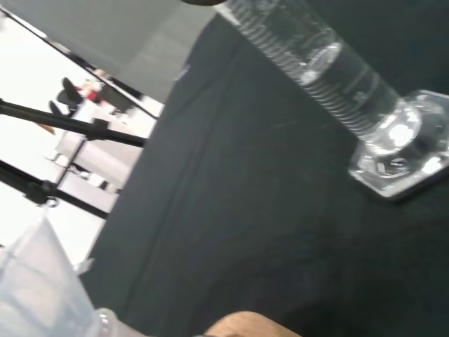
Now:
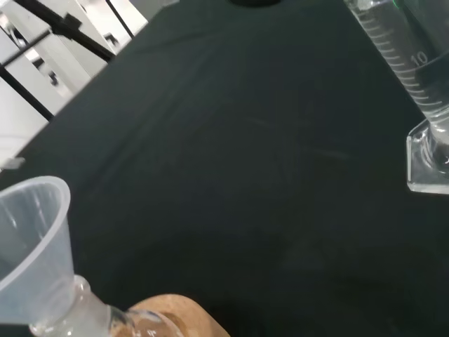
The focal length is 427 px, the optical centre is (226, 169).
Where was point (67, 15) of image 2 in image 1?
[95, 119]
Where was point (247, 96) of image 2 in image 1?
[262, 109]
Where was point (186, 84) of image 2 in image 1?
[208, 128]
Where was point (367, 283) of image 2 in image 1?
[439, 220]
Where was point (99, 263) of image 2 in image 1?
[170, 322]
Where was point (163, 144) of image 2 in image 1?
[200, 188]
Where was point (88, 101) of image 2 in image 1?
[132, 185]
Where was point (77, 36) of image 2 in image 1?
[109, 135]
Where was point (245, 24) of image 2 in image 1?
[244, 54]
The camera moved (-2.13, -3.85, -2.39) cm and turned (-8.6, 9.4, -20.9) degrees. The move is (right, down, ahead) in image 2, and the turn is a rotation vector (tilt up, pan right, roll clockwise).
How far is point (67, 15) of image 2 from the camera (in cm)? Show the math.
Match in image 1: (95, 119)
Lens distortion: small
With the camera's turn undone = (95, 119) rotated by (8.6, -9.4, 20.9) degrees = (51, -14)
Shift in y = -14 - 15 = -29 px
Pixels from centre = -14 - 169 = -183 px
Depth = (focal length * move down - pixels from centre * move ahead) / shift = (427 * (-3.85) - (-183) * (-2.39)) / (-29) = (-1643.95 - 437.37) / (-29) = -2081.32 / (-29) = 71.8 cm
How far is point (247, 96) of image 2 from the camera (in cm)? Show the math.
Match in image 1: (262, 109)
Lens distortion: small
With the camera's turn undone = (262, 109) rotated by (8.6, -9.4, 20.9) degrees = (225, 48)
Shift in y = 48 - 96 = -48 px
Pixels from centre = 48 - 169 = -121 px
Depth = (focal length * move down - pixels from centre * move ahead) / shift = (427 * (-3.85) - (-121) * (-2.39)) / (-48) = (-1643.95 - 289.19) / (-48) = -1933.14 / (-48) = 40.3 cm
